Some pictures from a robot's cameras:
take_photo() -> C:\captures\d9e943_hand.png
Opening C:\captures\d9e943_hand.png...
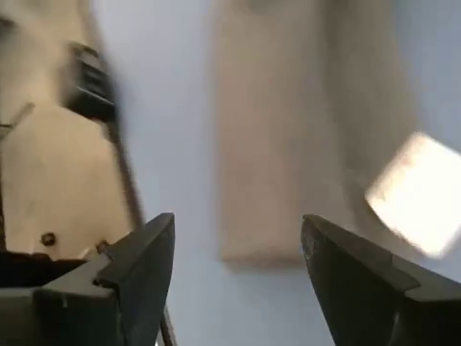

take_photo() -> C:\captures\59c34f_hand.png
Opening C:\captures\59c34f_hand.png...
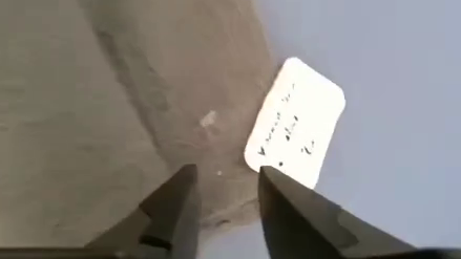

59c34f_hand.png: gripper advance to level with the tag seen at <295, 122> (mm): 46
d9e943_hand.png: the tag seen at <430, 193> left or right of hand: right
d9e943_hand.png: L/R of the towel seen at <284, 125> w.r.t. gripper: right
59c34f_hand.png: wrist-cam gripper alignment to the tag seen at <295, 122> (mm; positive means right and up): (34, 2)
